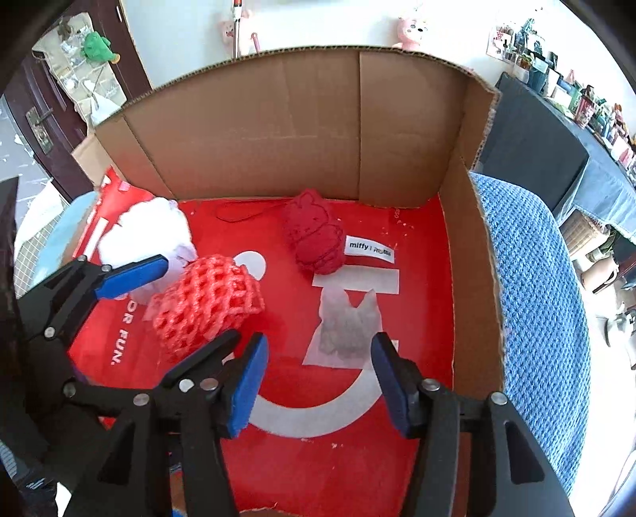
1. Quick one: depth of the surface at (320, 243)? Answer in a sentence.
The estimated depth of the surface at (320, 243) from the camera is 164 millimetres.
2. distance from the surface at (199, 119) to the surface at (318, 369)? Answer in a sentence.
The vector from the surface at (199, 119) to the surface at (318, 369) has a length of 209 millimetres.
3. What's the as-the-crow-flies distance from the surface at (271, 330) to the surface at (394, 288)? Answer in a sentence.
The direct distance between the surface at (271, 330) and the surface at (394, 288) works out to 94 millimetres.
